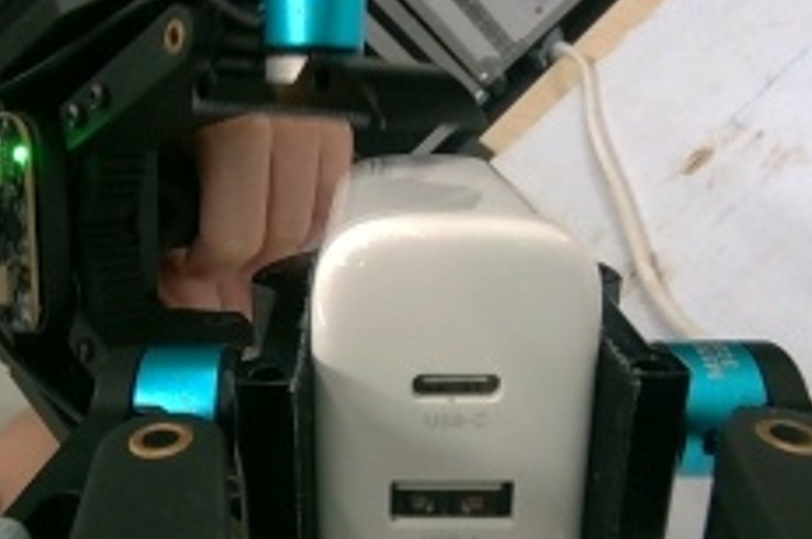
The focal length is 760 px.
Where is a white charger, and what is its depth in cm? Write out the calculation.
Location: (456, 320)
Edges: (316, 402), (589, 402)
Size in pixels = 589 - 316 = 273 px
True size: about 3.1 cm
Distance from the camera = focal length * true size / size in pixels = 760 * 3.1 / 273 = 8.6 cm
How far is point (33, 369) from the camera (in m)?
0.16
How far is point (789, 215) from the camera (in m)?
0.29
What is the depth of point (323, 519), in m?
0.09
